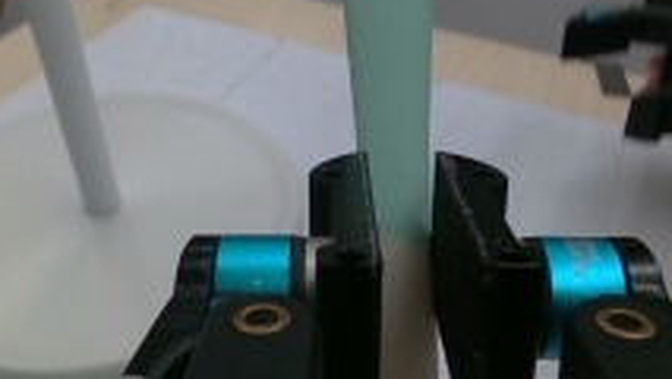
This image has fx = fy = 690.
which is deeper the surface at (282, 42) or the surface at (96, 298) It would be the surface at (282, 42).
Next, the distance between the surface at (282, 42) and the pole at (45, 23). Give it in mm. ~248 millimeters
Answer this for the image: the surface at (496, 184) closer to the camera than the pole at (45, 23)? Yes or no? yes
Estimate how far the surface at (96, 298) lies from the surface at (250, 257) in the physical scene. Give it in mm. Straight line: 254 millimeters.
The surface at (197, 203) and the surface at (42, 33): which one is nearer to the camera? The surface at (42, 33) is the nearer one.
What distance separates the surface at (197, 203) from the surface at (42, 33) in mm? Close to 118 millimeters.
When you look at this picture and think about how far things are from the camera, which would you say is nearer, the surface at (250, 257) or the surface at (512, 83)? The surface at (250, 257), by the look of it.
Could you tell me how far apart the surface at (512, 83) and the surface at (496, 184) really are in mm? Around 433 millimeters.
